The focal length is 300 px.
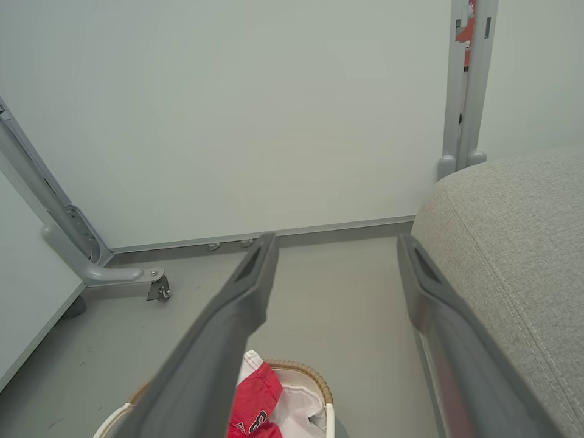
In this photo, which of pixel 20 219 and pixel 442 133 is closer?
pixel 442 133

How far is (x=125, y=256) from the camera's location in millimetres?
1058

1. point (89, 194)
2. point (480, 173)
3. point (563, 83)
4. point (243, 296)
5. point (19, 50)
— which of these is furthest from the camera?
point (89, 194)

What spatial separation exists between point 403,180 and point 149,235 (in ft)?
2.424

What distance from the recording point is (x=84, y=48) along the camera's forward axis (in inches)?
26.03

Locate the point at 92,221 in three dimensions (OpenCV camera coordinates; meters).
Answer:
(-0.580, 0.008, 0.925)

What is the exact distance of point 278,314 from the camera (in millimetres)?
712

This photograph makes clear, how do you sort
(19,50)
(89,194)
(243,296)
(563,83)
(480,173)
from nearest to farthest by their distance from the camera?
1. (243,296)
2. (480,173)
3. (563,83)
4. (19,50)
5. (89,194)

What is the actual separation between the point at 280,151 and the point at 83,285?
65.1cm

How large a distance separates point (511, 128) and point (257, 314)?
76.3 cm

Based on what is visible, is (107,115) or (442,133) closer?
(442,133)

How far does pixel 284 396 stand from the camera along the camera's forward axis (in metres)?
0.455

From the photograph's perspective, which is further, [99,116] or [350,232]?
[350,232]

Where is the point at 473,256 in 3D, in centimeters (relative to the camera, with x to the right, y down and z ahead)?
(19.0, 3.8, 29.0)

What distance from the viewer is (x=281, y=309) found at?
72.4 cm

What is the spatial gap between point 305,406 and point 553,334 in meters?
0.363

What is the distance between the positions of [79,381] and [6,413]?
166 mm

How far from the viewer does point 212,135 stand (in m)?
0.732

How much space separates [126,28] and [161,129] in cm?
19.8

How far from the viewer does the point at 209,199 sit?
829 millimetres

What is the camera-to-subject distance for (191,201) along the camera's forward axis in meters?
0.839

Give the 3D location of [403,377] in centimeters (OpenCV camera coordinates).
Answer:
(20.6, 29.5, 51.2)

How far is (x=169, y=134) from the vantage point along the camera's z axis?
0.744 m
